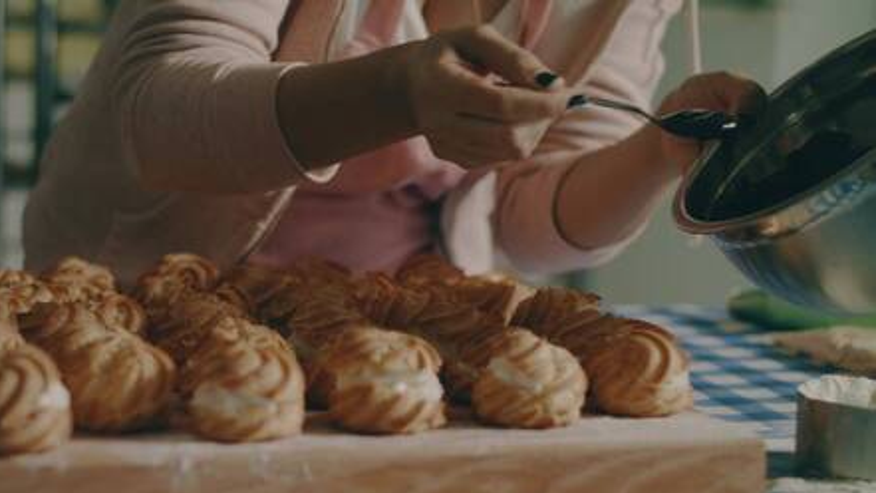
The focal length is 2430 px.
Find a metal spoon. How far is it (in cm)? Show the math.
Position in the image: (674, 120)
Edges: (571, 100), (733, 130)
Span in pixels = √((733 - 571)² + (130 - 100)²) = 165 px
Actual span ≈ 10.5 cm
Distance = focal length × actual span / span in pixels = 2430 × 10.5 / 165 = 154.6 cm
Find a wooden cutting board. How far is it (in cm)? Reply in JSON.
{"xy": [306, 476], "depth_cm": 135.0}
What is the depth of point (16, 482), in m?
1.310
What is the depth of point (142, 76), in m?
1.668
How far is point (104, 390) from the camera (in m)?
1.351
